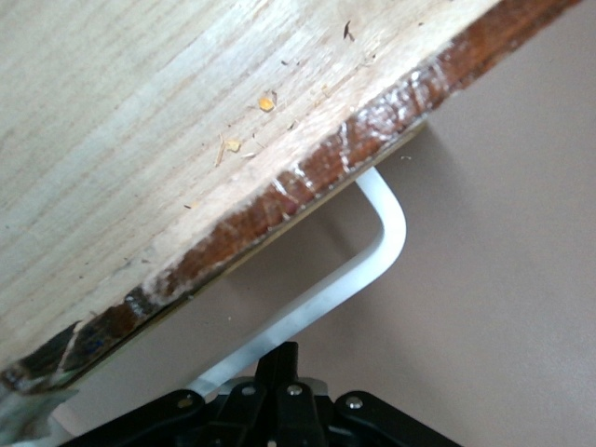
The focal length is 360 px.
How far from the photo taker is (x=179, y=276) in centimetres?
9.7

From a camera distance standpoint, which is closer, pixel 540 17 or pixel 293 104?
pixel 540 17

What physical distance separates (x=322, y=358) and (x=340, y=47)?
8.34 inches

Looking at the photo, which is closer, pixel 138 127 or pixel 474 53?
pixel 474 53

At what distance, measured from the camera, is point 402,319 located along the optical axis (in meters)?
0.26

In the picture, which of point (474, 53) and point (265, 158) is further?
point (265, 158)

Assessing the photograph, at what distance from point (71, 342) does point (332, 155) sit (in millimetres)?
92

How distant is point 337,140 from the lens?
0.290 feet

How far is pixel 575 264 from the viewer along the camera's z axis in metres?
0.24

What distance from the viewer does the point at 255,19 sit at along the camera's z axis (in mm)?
136

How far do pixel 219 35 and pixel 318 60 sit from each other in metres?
0.04

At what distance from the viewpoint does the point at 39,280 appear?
0.16m

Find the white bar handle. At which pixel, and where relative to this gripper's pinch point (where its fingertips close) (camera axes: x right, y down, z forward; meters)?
(377, 250), offset (0.037, -0.054, -0.037)

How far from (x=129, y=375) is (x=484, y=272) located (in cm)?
28.1

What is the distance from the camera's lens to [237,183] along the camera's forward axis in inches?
5.39

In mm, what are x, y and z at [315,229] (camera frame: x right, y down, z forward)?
(10, 1, 257)

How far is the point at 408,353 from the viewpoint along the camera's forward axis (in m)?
0.26

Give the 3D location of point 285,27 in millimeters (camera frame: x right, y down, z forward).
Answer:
(-6, -75, 134)
